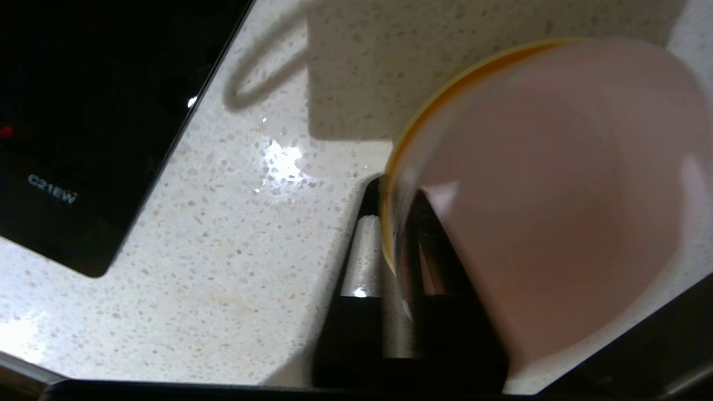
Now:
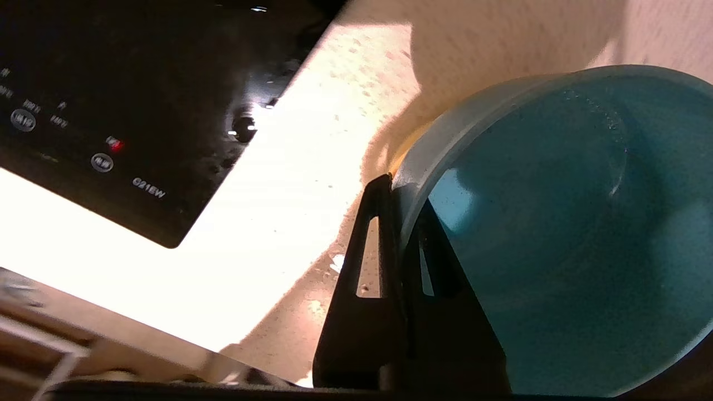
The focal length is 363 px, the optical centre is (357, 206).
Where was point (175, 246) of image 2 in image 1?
[101, 274]
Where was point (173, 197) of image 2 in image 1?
[88, 203]
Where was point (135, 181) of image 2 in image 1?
[31, 180]
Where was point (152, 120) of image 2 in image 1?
[44, 84]
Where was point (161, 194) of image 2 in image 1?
[71, 198]
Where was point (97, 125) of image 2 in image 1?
out of view
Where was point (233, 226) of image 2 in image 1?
[179, 247]
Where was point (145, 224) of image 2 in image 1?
[52, 242]
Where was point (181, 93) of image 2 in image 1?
[81, 40]
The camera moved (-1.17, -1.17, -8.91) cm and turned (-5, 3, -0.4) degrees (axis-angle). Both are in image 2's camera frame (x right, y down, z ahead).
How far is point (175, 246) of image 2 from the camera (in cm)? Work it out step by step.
Same point in image 1: (101, 274)
Lens distortion: small
With the camera's turn undone = (101, 274) rotated by (5, -3, 0.4) degrees = (75, 242)
Disparity in x = 75 - 175 = -100 px
Pixels from centre = 75 - 357 = -282 px
Depth = (focal length · move right - pixels from centre · move ahead) / disparity = (363 · (-1.17) - (-282) · (-8.91)) / (-100) = (-424.71 - 2512.62) / (-100) = -2937.33 / (-100) = 29.4 cm
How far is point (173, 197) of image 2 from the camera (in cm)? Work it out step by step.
Same point in image 1: (88, 203)
Lens distortion: small
With the camera's turn undone = (88, 203) rotated by (5, -3, 0.4) degrees = (56, 168)
Disparity in x = 56 - 173 = -117 px
Pixels from centre = 56 - 357 = -301 px
Depth = (focal length · move right - pixels from centre · move ahead) / disparity = (363 · (-1.17) - (-301) · (-8.91)) / (-117) = (-424.71 - 2681.91) / (-117) = -3106.62 / (-117) = 26.6 cm
